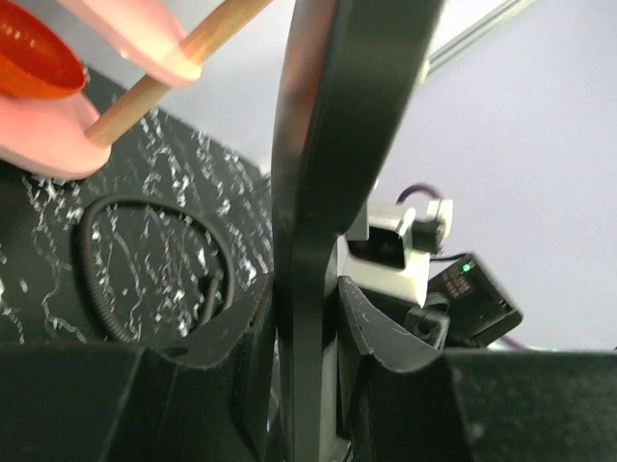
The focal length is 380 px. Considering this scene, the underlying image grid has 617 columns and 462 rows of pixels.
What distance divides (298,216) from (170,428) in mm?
64

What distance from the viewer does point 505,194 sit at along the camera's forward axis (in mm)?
825

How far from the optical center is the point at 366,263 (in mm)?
259

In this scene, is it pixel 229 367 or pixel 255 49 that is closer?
pixel 229 367

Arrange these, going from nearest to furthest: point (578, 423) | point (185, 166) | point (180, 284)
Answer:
point (578, 423) < point (180, 284) < point (185, 166)

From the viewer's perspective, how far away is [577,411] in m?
0.03

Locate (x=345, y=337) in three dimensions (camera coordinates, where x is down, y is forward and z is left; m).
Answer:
(0.028, 0.101, -0.010)

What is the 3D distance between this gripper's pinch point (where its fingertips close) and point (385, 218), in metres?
0.10

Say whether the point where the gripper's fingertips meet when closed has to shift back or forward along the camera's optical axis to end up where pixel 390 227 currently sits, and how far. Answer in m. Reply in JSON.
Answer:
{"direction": "forward", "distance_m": 0.079}

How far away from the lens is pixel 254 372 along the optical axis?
0.280 ft

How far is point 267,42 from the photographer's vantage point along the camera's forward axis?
0.71 metres

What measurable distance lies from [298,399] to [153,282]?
385mm

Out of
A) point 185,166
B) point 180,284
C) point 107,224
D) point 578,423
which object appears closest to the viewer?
point 578,423

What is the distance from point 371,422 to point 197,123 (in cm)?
84.3

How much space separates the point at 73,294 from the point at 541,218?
84.3 cm

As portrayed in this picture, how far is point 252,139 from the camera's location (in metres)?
0.94

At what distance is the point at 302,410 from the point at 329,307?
3.8 cm

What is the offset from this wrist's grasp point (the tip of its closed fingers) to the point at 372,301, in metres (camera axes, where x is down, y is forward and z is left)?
(0.024, 0.094, -0.042)

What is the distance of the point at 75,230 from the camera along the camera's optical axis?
40.6 cm

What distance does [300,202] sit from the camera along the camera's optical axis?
0.10 m

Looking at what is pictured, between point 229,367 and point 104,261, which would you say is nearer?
point 229,367

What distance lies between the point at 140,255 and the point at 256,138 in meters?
0.55

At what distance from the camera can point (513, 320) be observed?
28.6 centimetres

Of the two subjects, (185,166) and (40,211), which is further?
(185,166)

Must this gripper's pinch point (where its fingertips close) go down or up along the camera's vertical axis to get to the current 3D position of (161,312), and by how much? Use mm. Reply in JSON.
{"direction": "down", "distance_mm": 74}

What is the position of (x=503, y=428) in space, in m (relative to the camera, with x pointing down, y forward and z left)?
(0.016, 0.030, -0.016)

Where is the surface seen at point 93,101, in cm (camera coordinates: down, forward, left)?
(-20.1, 56.1, 32.7)
